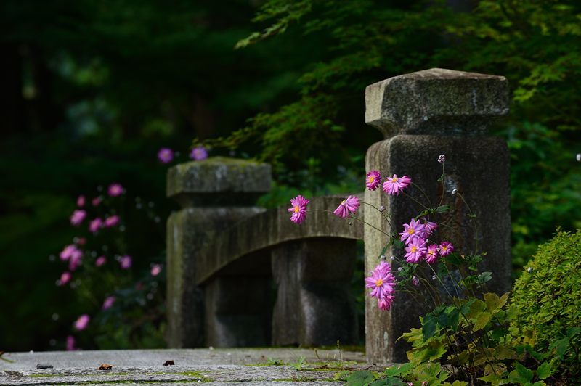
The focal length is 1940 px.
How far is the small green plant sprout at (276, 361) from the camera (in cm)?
852.0
